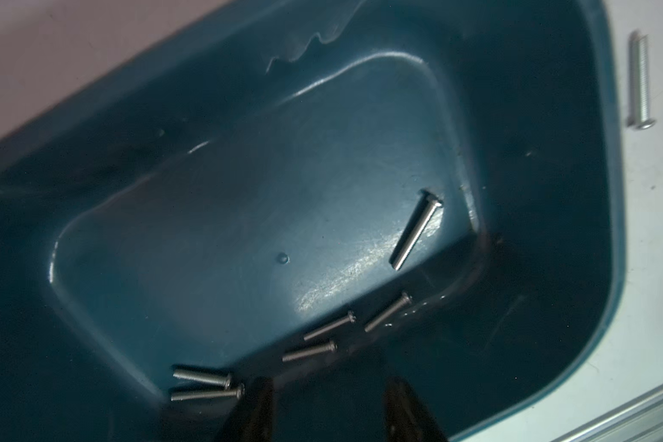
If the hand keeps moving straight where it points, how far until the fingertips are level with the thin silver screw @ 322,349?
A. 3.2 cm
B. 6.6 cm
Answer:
B
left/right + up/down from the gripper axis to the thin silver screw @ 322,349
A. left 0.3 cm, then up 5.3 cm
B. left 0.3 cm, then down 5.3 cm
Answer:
B
